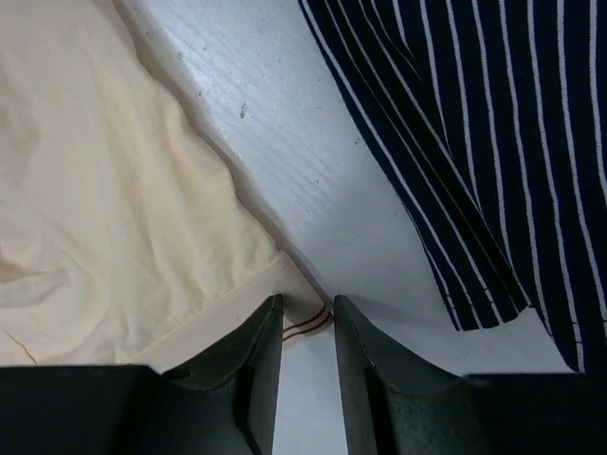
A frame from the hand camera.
(1) point (x=264, y=205) further than 6cm from cam
True or false?
Solution: True
(2) Let me know the depth of point (x=193, y=113). Answer in cm. Tell me briefly.
Solution: Close to 14.1cm.
(3) how far is it point (x=264, y=205) to point (x=156, y=327)
Answer in cm. Tell me briefly.
Solution: Around 9.6cm, point to point.
(4) Please tell me the depth of point (x=384, y=158) as seen from the camera. Answer in cm. Tell me briefly.
Solution: 11.6cm.
(5) Which one is deeper in the image, point (x=372, y=142) or point (x=156, y=327)? Tell me briefly.
Solution: Probably point (x=156, y=327).
